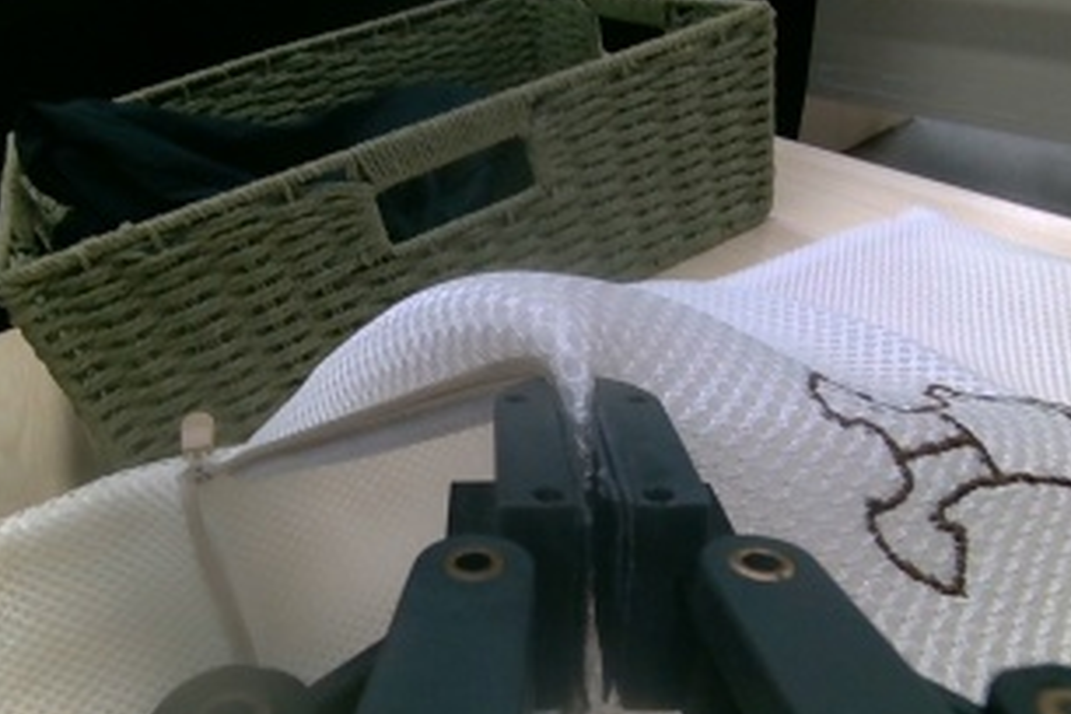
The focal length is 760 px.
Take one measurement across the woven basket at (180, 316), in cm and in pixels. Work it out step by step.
Physical span ≈ 37.7 cm
Edge pixels: (21, 332), (771, 30)
Span in pixels = √((771 - 21)² + (332 - 30)²) = 809 px
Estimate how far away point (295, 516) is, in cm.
15.4
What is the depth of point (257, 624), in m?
0.154
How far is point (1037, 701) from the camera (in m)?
0.055
